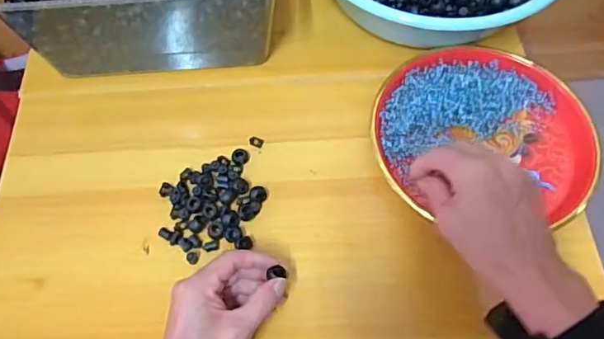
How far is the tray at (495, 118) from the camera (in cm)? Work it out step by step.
Opposite edges: (370, 134), (598, 135)
Actual size ≈ 23.8 cm
Apparent size = √((598 − 370)² + (135 − 134)²) = 228 px
Focal length ≈ 520 px
Depth = focal length × actual size / apparent size = 520 × 23.8 / 228 = 54.3 cm
